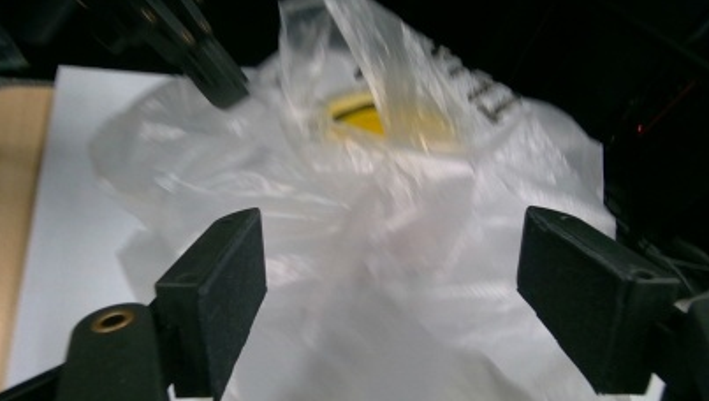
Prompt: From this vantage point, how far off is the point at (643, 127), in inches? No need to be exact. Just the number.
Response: 65

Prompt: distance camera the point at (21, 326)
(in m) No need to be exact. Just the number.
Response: 0.21

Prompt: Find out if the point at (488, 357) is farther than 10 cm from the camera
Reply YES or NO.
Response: YES

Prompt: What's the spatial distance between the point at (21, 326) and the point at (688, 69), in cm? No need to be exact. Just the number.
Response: 152

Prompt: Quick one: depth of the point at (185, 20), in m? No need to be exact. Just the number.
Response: 0.22

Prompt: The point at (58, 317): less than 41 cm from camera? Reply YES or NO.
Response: YES

